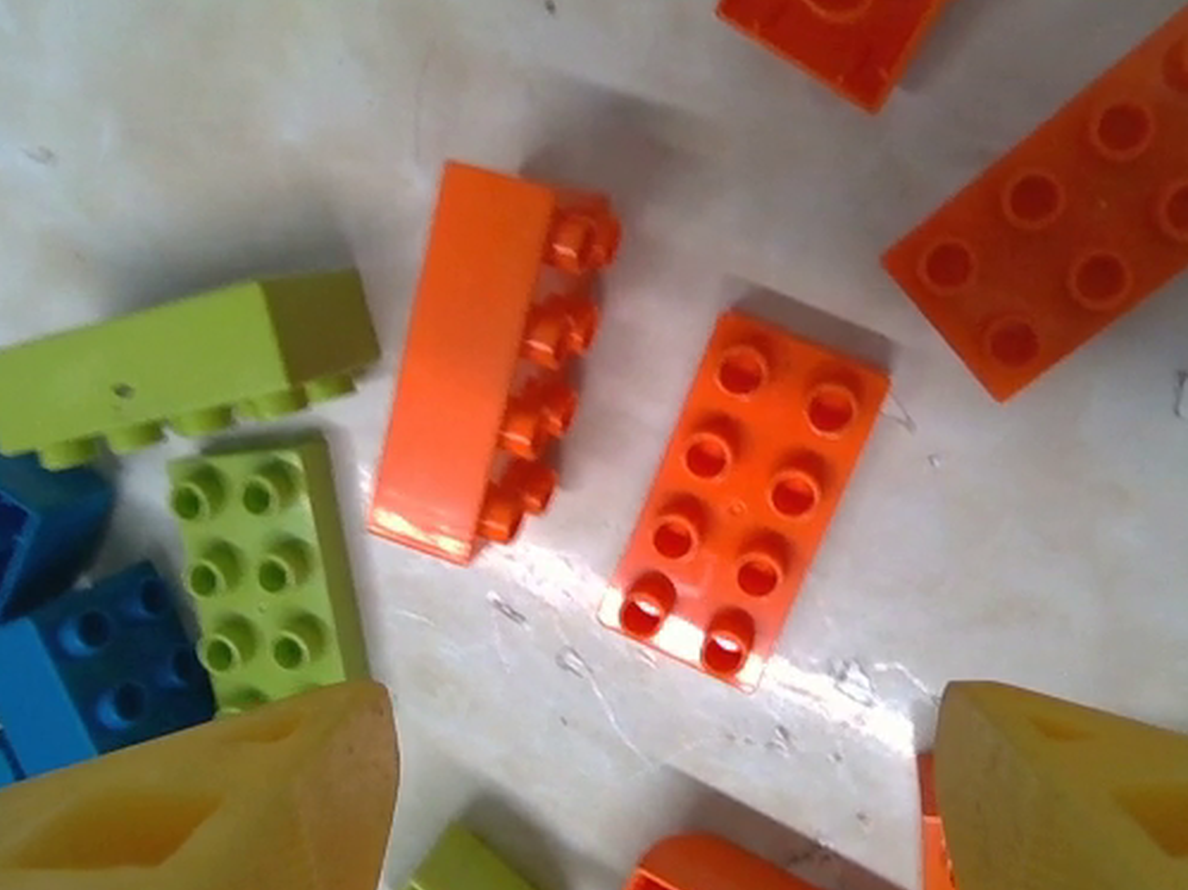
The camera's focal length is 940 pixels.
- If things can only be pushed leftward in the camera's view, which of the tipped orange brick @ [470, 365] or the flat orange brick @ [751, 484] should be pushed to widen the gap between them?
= the tipped orange brick
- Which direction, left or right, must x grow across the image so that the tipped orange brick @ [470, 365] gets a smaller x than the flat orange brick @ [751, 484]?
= right
